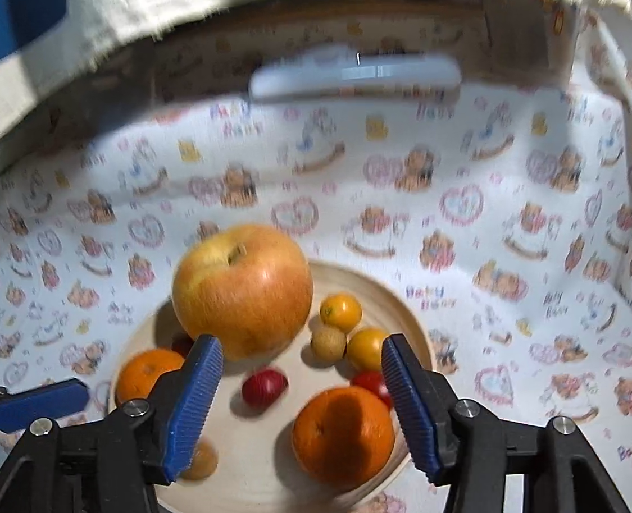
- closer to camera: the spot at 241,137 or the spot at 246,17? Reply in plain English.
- In this photo, of the spot at 241,137 and the spot at 246,17, the one closer to the camera is the spot at 241,137.
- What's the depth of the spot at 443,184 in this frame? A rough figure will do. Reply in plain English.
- From the viewpoint of this photo, the spot at 443,184 is 244 mm away.
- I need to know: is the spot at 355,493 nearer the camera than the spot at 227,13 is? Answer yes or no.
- Yes.
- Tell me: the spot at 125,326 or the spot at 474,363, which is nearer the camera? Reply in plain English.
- Out of the spot at 125,326 and the spot at 474,363, closest to the camera is the spot at 474,363.
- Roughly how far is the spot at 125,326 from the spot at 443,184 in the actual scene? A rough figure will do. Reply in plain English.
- From the spot at 125,326 to the spot at 443,184 it is 282 mm.
